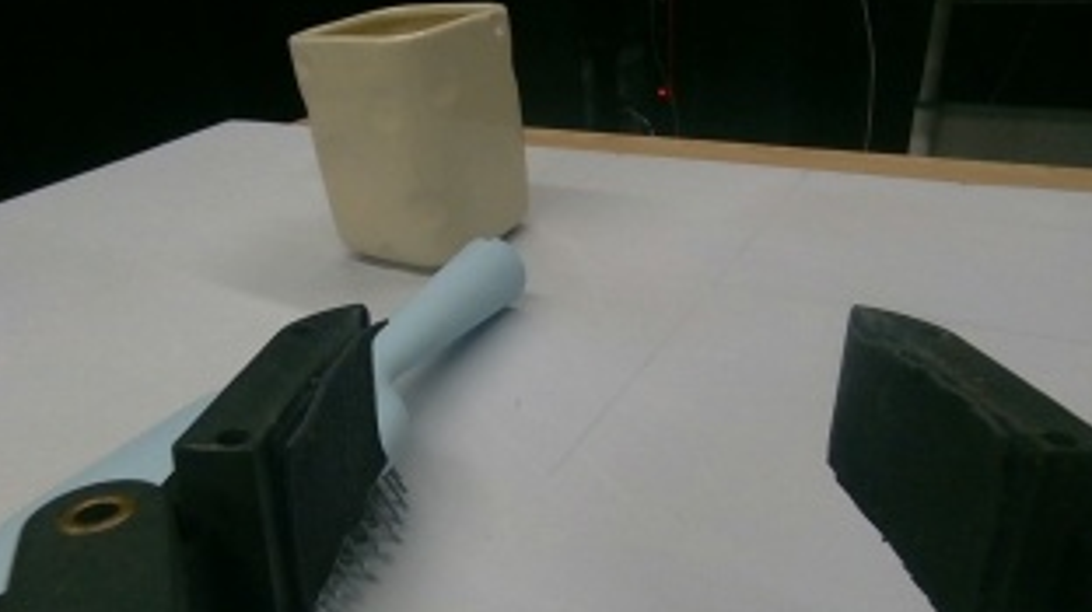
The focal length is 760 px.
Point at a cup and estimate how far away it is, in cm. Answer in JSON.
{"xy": [404, 71], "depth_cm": 31.1}
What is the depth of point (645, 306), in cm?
31.6
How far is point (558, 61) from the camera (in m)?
1.79
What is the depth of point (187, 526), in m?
0.07
